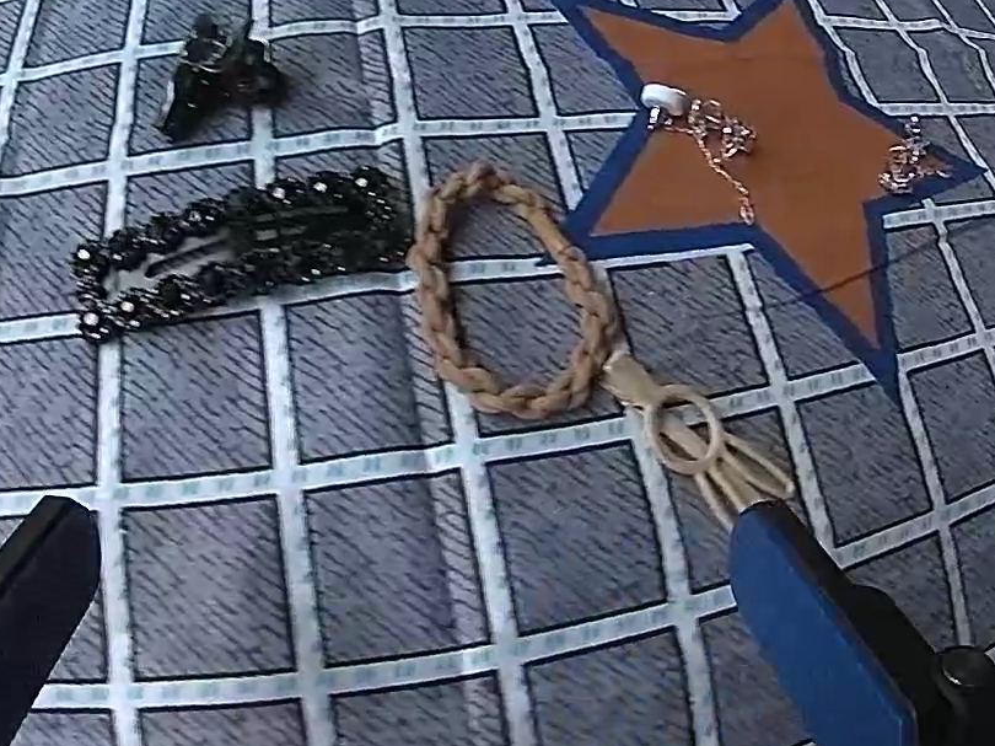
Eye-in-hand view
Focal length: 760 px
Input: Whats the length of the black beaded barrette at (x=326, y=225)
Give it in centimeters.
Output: 8.1
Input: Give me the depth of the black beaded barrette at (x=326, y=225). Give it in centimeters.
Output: 18.0
